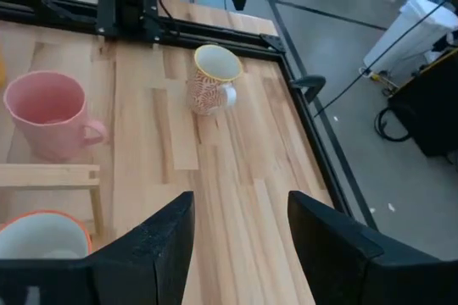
If the cup were stacked directly on top of the red-rimmed mug located at [44, 235], which way would the cup have to shift sideways in the image: left or right? left
Listing the cup and the red-rimmed mug located at [44, 235] by position from left to right, someone accidentally reversed the order. Which ended up first, the cup or the red-rimmed mug located at [44, 235]? the cup
If the image is revealed gradually from the bottom up, which of the cup or the red-rimmed mug located at [44, 235] appears last? the cup
If you swept your eyes down from the top edge of the picture, which of the red-rimmed mug located at [44, 235] or the cup would you come to first? the cup
If the camera may only move in a straight line, which of the cup or the red-rimmed mug located at [44, 235] is the shorter trip to bump? the red-rimmed mug
